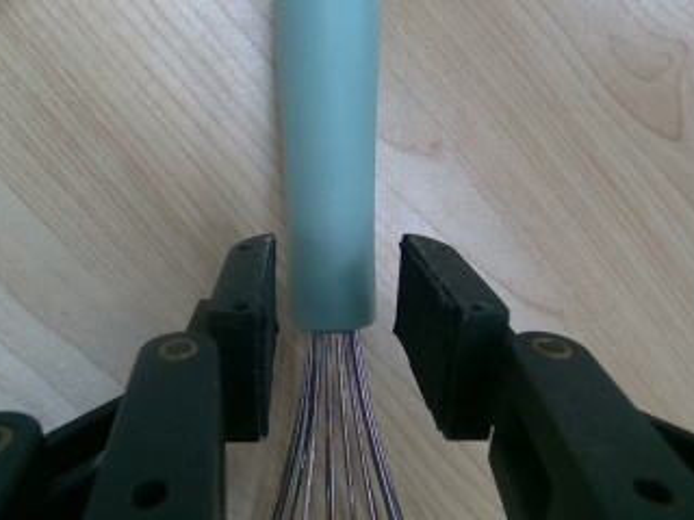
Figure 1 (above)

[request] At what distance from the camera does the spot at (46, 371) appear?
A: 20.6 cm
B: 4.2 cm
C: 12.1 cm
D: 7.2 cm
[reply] C
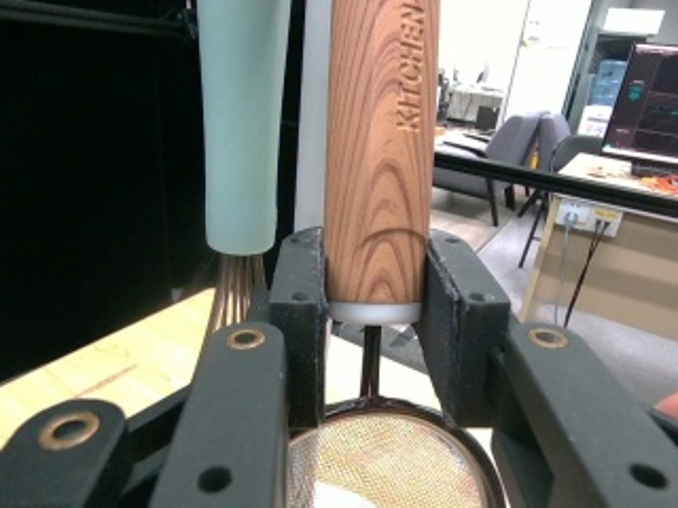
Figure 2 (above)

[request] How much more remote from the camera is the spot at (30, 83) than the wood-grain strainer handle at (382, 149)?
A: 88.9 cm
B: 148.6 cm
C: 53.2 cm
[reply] A
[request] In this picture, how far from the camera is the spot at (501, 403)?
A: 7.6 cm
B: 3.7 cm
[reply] A
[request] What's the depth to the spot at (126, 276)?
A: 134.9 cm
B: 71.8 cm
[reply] A
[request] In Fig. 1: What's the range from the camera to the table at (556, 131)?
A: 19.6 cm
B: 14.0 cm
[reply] B
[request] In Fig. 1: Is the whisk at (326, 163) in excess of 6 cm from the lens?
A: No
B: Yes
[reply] B
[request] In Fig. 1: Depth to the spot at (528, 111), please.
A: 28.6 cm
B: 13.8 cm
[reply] B
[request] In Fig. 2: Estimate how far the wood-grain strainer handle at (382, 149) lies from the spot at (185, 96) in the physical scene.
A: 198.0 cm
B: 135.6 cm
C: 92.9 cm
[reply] B
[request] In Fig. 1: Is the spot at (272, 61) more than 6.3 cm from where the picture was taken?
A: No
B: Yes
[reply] B
